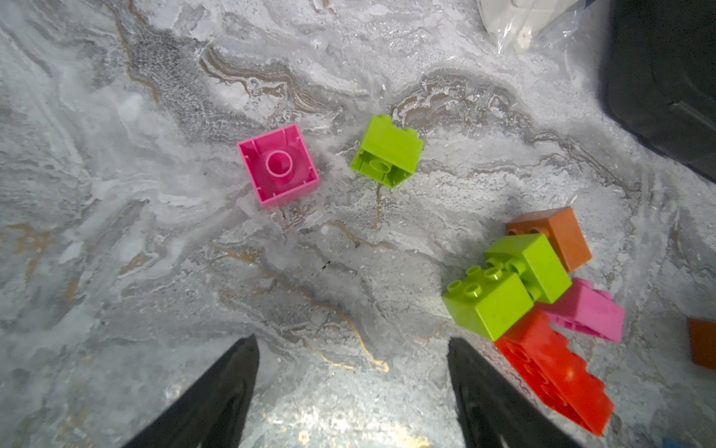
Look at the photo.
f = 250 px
> Measure the gap from the fingertips to the lime brick located at (x=523, y=254). In m, please. A rough figure will do.
0.11 m
> Tell me whether the hand should shift up or down, as the wrist camera sees it, to point at the pink brick located at (x=274, y=154).
up
> What is the projected distance from the fingertips to the pink brick located at (x=274, y=154) along the approach direction? In m, please. A rough figure will do.
0.06 m
> Where does the pink brick located at (x=274, y=154) sit, left or right, with respect to the gripper?
left
